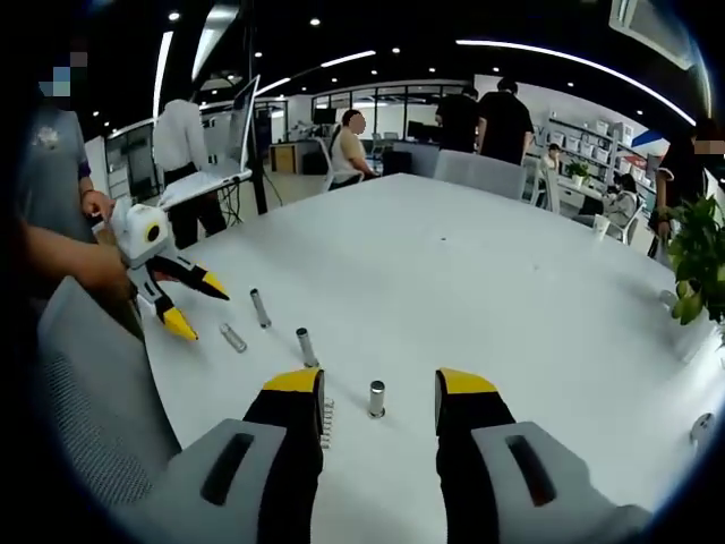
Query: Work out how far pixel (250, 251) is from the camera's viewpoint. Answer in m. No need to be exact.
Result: 0.48
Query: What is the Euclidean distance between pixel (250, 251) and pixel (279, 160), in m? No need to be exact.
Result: 5.53
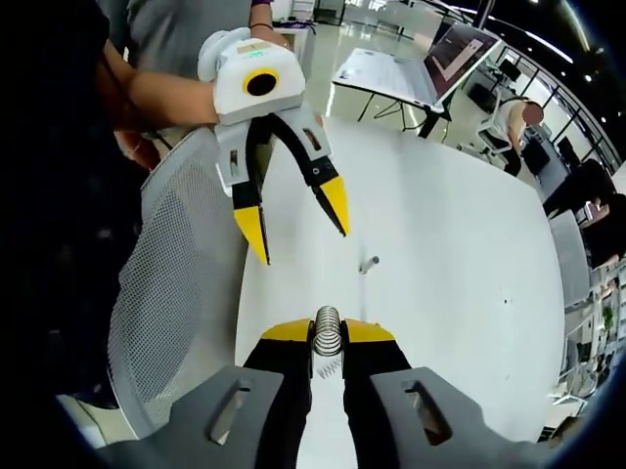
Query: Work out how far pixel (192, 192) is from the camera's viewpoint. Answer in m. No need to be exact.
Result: 0.24
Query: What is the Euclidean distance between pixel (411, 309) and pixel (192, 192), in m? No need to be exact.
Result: 0.39
